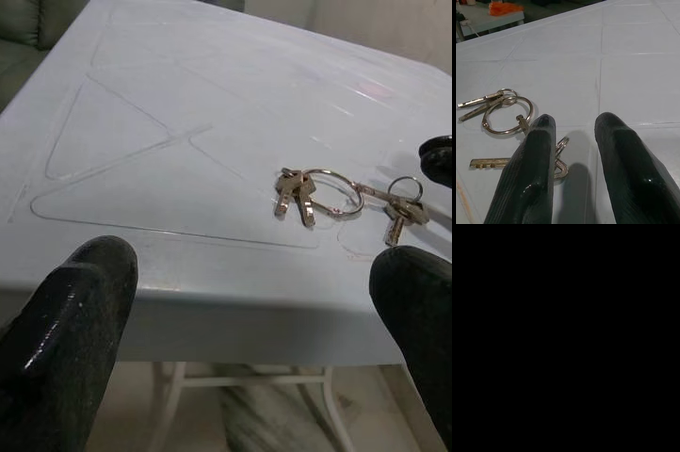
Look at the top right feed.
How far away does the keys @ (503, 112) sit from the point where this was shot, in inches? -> 6.1 inches
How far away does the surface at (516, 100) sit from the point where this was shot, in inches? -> 6.5 inches
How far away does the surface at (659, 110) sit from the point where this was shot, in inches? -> 6.1 inches
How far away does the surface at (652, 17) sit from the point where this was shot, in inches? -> 12.7 inches
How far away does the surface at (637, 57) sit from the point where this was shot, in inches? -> 8.8 inches
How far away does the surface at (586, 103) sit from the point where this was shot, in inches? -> 6.4 inches
